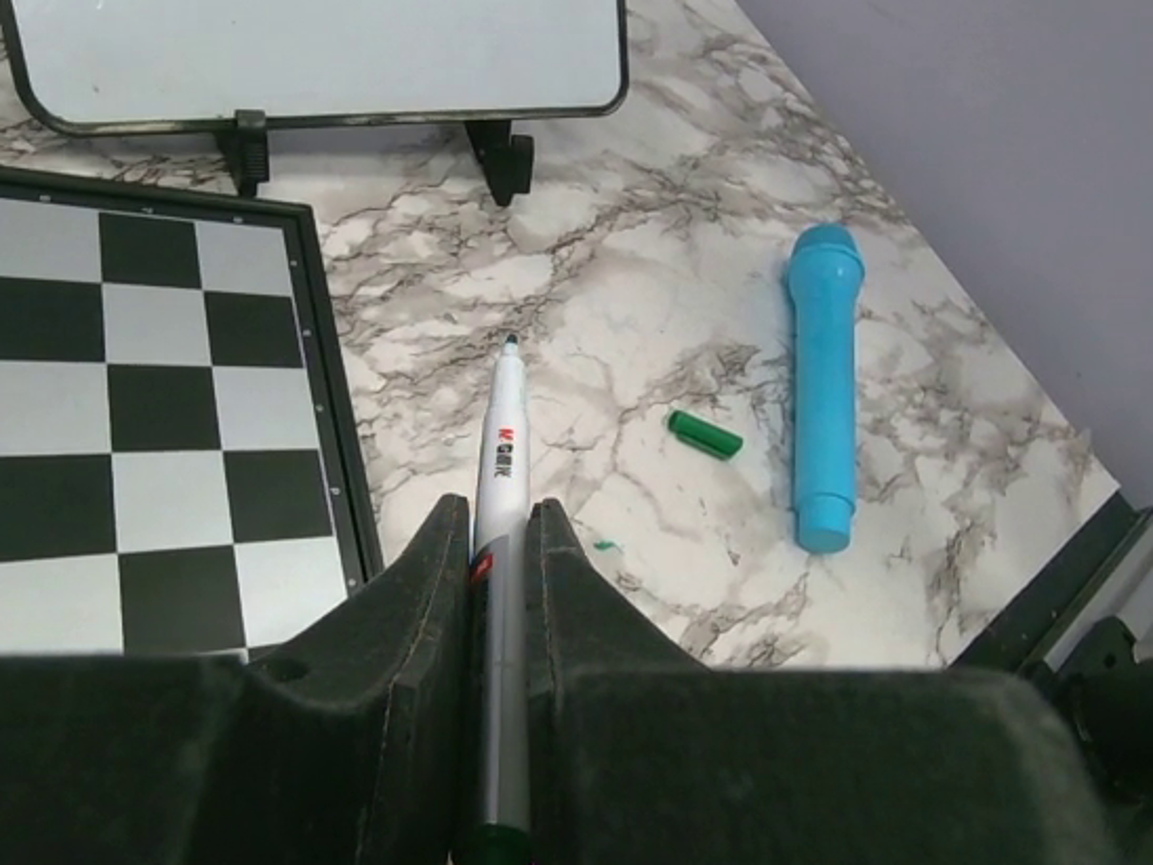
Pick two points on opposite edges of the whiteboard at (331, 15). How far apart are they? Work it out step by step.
Actual span ≈ 30.2 cm
Edge pixels: (3, 15), (623, 15)
Span in pixels = 623 − 3 = 620 px
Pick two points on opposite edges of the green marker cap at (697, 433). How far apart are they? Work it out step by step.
Actual span ≈ 4.2 cm
Edge pixels: (667, 420), (737, 450)
Span in pixels = √((737 − 667)² + (450 − 420)²) = 76 px
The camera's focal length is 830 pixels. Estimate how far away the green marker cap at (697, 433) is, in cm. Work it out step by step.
Distance from the camera = focal length × actual span / span in pixels = 830 × 4.2 / 76 = 45.9 cm
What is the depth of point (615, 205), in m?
0.516
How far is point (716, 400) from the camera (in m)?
0.465
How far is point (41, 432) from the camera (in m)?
0.265
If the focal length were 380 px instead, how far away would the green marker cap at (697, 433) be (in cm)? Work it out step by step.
Distance from the camera = focal length × actual span / span in pixels = 380 × 4.2 / 76 = 21.0 cm
